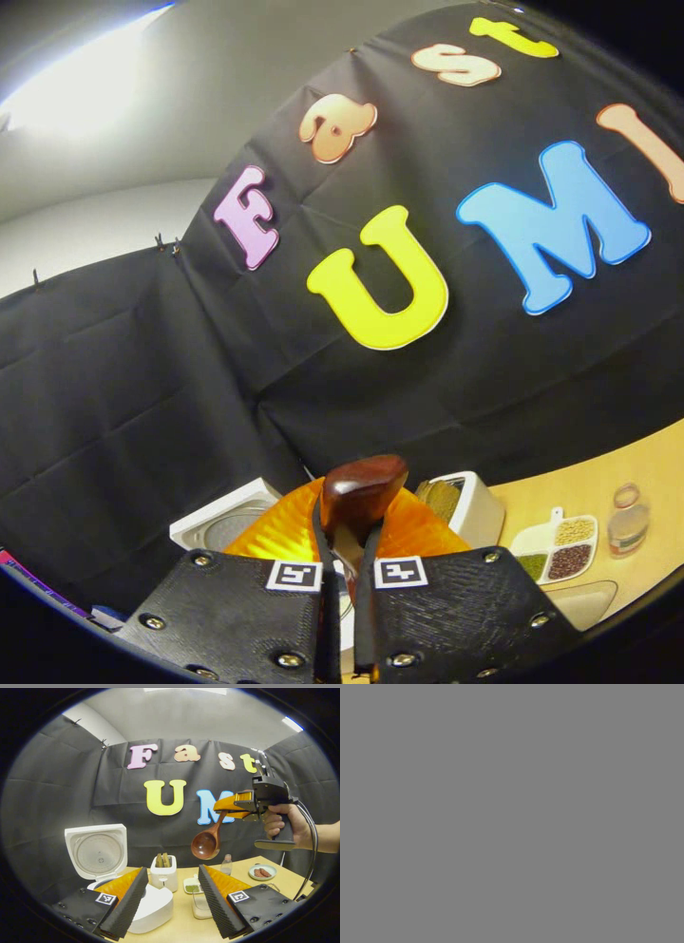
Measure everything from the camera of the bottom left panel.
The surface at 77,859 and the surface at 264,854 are 1538 mm apart.
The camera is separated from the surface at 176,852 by 942 mm.
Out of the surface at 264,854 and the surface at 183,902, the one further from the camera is the surface at 264,854.
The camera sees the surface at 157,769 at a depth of 963 mm.
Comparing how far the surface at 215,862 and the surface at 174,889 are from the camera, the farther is the surface at 215,862.
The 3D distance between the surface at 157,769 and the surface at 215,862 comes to 1090 mm.
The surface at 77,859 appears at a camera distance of 297 mm.
